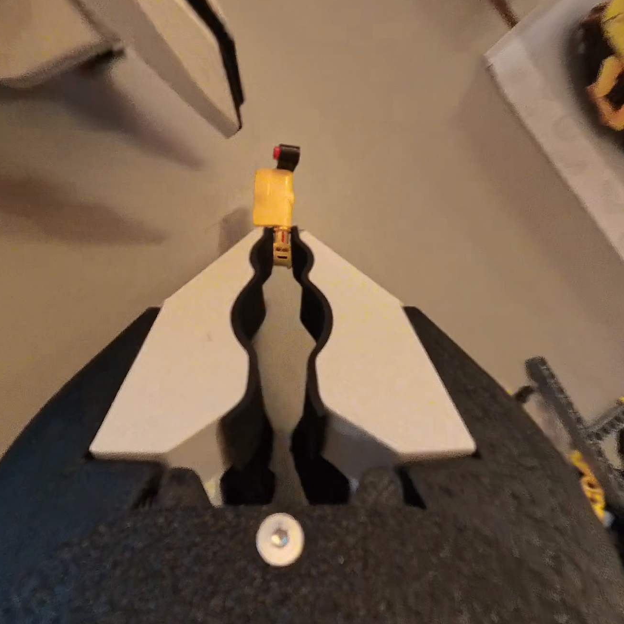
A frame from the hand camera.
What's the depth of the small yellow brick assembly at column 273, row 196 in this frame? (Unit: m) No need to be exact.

0.14m

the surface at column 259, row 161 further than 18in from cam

no

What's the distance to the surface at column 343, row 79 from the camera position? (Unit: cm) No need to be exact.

22cm

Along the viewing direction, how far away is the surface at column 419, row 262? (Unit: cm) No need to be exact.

21cm

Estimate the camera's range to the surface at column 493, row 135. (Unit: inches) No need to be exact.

10in

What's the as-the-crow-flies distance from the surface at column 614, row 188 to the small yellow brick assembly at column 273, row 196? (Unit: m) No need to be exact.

0.26m

